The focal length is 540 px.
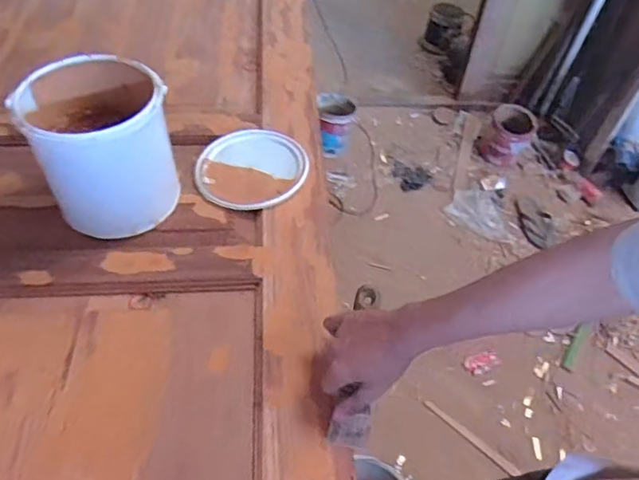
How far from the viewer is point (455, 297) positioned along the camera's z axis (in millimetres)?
535

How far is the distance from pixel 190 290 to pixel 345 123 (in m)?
1.61

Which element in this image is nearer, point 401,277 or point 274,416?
point 274,416

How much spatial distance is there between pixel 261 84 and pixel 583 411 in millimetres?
1317

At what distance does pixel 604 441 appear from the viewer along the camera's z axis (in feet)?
5.07

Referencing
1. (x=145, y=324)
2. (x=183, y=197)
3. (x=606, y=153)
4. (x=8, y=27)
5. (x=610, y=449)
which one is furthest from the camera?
(x=606, y=153)

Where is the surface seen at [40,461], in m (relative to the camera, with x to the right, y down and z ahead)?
(-0.297, 0.235, 0.575)

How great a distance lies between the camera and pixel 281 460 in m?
0.59

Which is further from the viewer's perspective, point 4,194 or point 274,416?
point 4,194

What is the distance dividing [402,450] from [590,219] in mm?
1273

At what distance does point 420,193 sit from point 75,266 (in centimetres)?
164.9

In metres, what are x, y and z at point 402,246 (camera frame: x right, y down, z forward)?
(0.307, 0.025, 1.994)

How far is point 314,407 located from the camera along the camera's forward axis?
0.63 m

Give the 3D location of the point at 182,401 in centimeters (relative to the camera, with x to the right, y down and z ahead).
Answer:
(-15.9, 18.6, 62.5)

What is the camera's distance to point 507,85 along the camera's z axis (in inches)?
98.97

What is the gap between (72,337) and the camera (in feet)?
2.23

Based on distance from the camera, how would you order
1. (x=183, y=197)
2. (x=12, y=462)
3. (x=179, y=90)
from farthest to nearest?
(x=179, y=90)
(x=183, y=197)
(x=12, y=462)

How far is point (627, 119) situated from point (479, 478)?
60.40 inches

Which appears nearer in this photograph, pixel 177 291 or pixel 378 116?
pixel 177 291

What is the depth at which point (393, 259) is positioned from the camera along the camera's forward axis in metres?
1.93

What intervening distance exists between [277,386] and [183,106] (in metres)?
0.57

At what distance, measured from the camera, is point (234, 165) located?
880mm

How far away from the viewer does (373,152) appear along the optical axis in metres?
2.32
